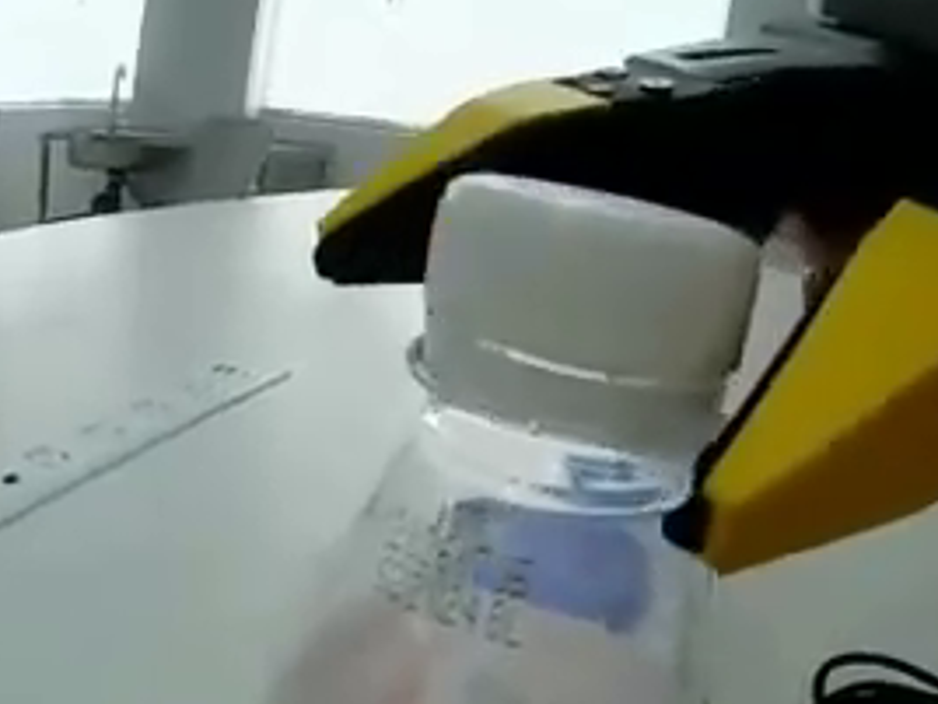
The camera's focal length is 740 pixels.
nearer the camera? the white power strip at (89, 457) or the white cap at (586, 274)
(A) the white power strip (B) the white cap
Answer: (B)
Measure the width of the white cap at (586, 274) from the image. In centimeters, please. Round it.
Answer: 2 centimeters.
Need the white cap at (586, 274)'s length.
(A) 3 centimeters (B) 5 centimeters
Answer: (A)
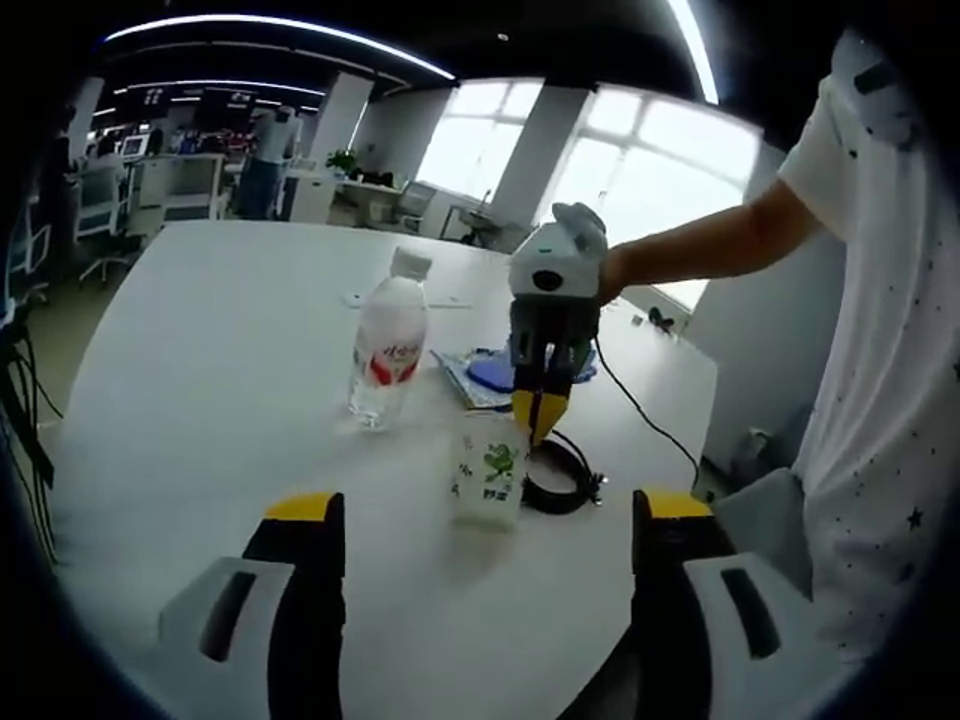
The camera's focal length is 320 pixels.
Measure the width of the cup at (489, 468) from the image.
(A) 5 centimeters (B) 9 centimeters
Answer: (A)
